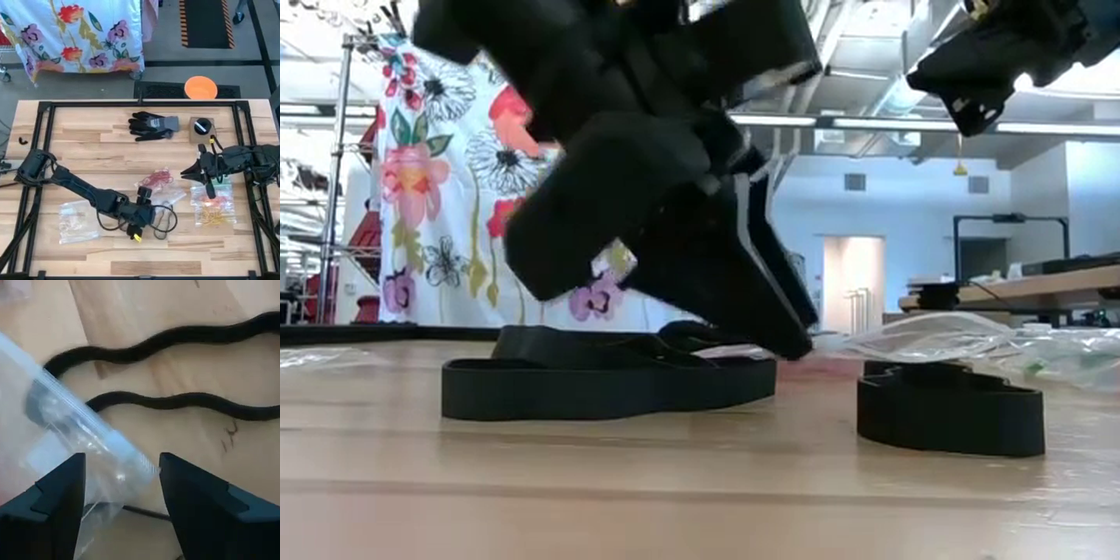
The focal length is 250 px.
**From this vantage point, how far off is point (85, 337)?
[A] 7.9 cm
[B] 16.1 cm
[C] 32.8 cm**
[B]

**i need the depth for point (103, 471)
[A] 13.1 cm
[B] 125.1 cm
[C] 27.8 cm
[D] 59.0 cm**
[A]

**I'm wondering how far point (145, 316) is from point (46, 324).
[A] 4.9 cm
[B] 7.1 cm
[C] 10.1 cm**
[B]

**Using depth, how far is point (99, 410) from point (46, 310)?
[A] 15.0 cm
[B] 9.3 cm**
[B]

